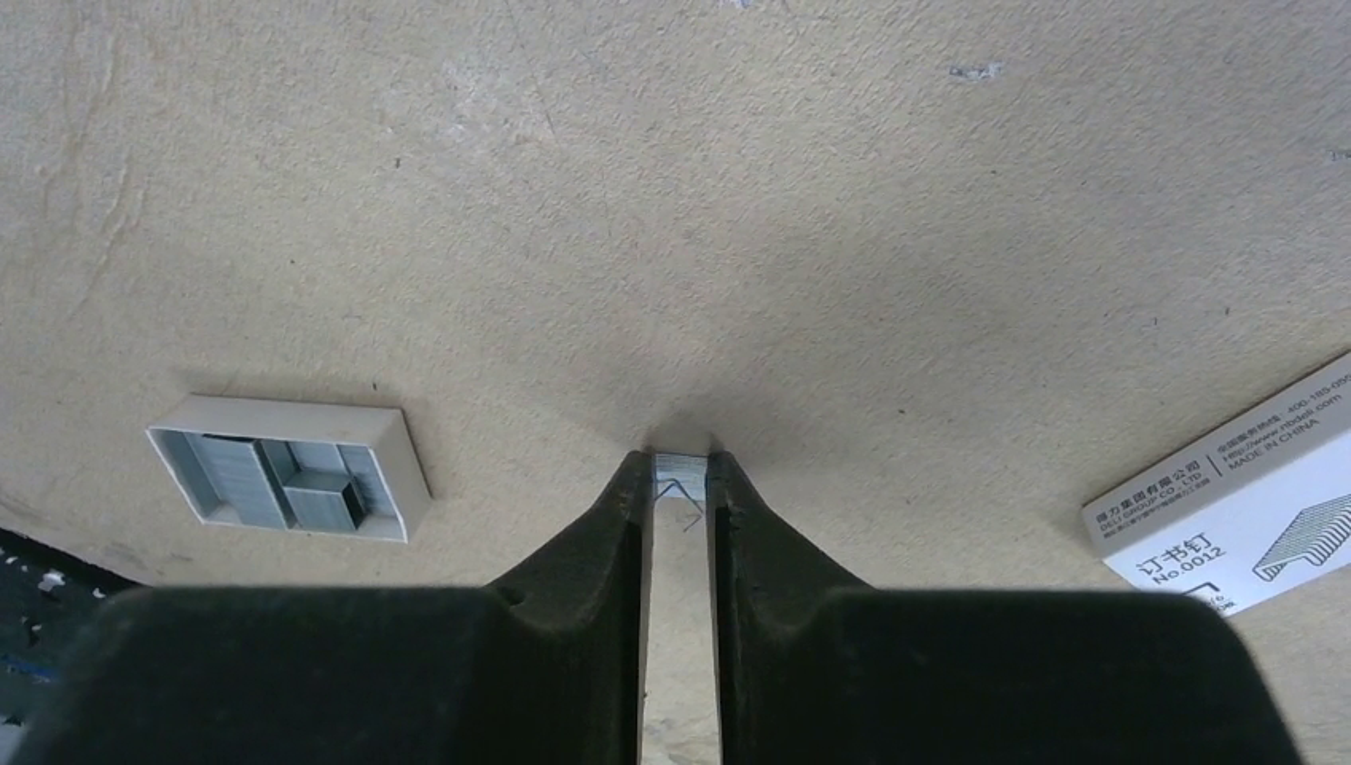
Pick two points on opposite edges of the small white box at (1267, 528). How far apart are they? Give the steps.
Actual span ≈ 3.3 cm
Edge pixels: (1211, 432), (1299, 584)
Apparent span = √((1299 − 1211)² + (584 − 432)²) = 176 px
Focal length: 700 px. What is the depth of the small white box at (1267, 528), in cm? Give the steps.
Distance from the camera = focal length × actual span ÷ apparent span = 700 × 3.3 ÷ 176 = 13.1 cm
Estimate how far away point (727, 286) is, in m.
0.126
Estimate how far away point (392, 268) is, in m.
0.134
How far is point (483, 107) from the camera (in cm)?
11.4
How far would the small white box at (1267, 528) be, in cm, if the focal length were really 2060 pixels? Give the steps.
Distance from the camera = focal length × actual span ÷ apparent span = 2060 × 3.3 ÷ 176 = 38.6 cm
